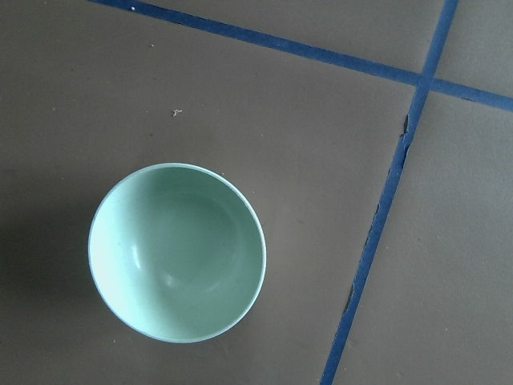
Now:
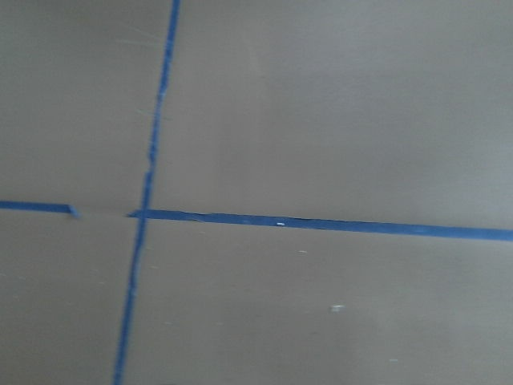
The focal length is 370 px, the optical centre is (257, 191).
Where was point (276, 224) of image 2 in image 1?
[130, 8]
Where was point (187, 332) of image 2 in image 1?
[17, 112]
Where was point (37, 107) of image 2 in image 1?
out of view
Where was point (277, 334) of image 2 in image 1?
[110, 129]
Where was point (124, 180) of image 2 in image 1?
out of view
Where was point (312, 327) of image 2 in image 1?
[146, 128]
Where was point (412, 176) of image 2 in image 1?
out of view
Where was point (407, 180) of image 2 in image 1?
out of view
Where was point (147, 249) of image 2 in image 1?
out of view
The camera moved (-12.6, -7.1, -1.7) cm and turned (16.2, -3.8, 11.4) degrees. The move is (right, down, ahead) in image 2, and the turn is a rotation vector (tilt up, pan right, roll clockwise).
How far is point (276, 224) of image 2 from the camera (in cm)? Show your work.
Match in image 1: (130, 8)
Lens distortion: small
Without the rotation = (130, 8) rotated by (-16.2, 3.8, -11.4) degrees = (146, 149)
Parallax in x = 146 - 276 = -130 px
Pixels from centre = 146 - 257 = -111 px
Depth = (focal length * move right - pixels from centre * move ahead) / parallax = (370 * (-12.6) - (-111) * (-1.7)) / (-130) = (-4662 - 188.7) / (-130) = -4850.7 / (-130) = 37.3 cm
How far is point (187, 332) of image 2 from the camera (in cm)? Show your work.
Match in image 1: (17, 112)
Lens distortion: small
Without the rotation = (17, 112) rotated by (-16.2, 3.8, -11.4) degrees = (51, 263)
Parallax in x = 51 - 187 = -136 px
Pixels from centre = 51 - 257 = -206 px
Depth = (focal length * move right - pixels from centre * move ahead) / parallax = (370 * (-12.6) - (-206) * (-1.7)) / (-136) = (-4662 - 350.2) / (-136) = -5012.2 / (-136) = 36.9 cm
